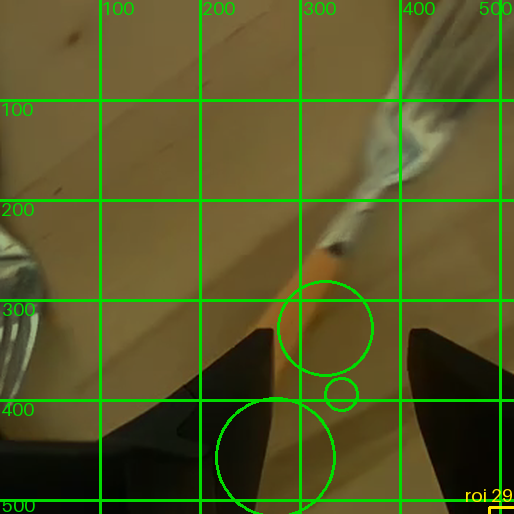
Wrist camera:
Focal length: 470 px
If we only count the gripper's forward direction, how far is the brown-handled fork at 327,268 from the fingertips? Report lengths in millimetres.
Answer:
47
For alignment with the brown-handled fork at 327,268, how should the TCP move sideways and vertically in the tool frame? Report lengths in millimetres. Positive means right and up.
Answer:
0, 2
